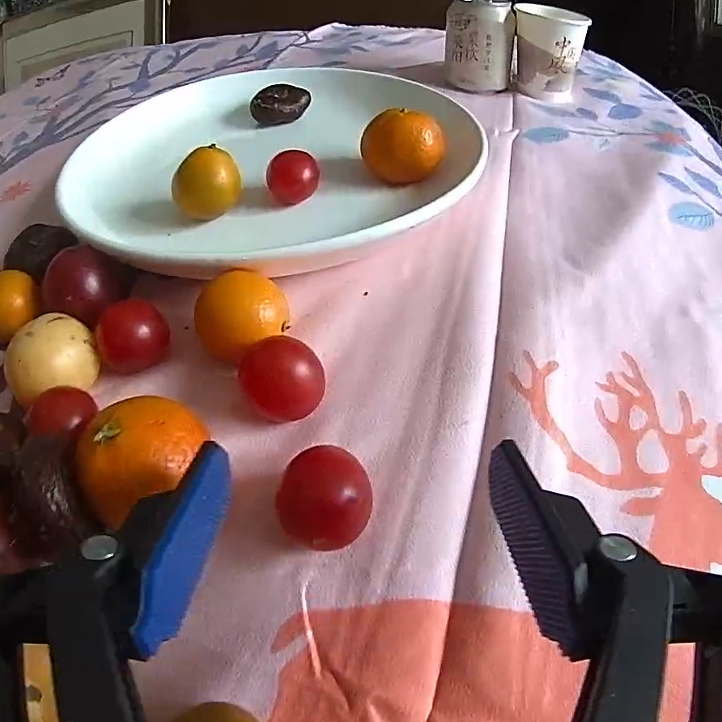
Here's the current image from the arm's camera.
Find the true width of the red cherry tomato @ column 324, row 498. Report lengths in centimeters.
Looks like 2.7 centimeters.
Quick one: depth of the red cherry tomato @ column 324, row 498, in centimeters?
It's roughly 13.1 centimeters from the lens.
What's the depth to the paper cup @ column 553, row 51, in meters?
0.372 meters or so.
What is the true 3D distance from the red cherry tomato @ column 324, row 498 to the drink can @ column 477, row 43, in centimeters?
Roughly 40.9 centimeters.
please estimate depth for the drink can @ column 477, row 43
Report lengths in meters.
It's about 0.387 meters away.
